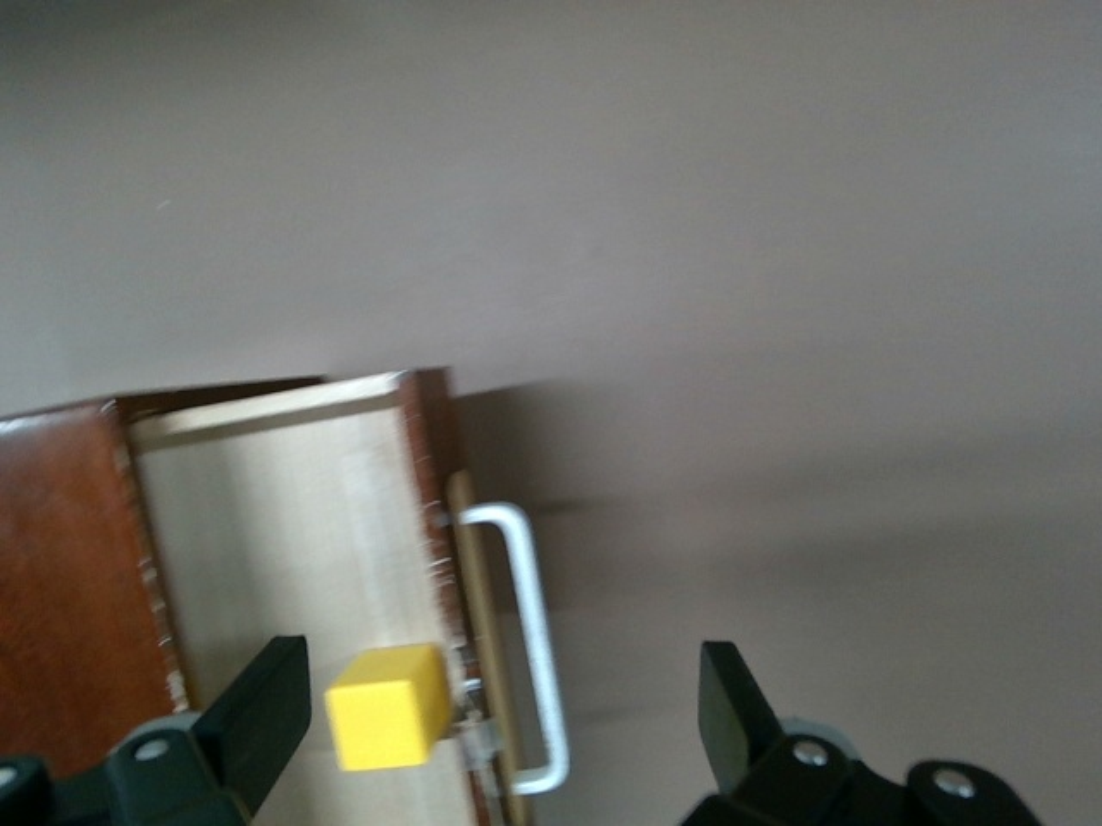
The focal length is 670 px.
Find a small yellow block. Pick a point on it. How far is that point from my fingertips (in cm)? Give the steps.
Where the fingertips would meet: pixel (511, 658), depth ≈ 16.4 cm
Small yellow block: pixel (388, 706), depth ≈ 35.9 cm
Ahead = object depth − fingertip depth = 35.9 − 16.4 = 19.5 cm
Right of the fingertips ≈ -8.0 cm
Down from the fingertips ≈ 9.8 cm
Distance = √(ahead² + right² + down²) = √(19.5² + (-8.0)² + 9.8²) = 23.2 cm
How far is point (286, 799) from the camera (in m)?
0.428
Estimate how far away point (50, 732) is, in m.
0.346
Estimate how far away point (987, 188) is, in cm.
43.6
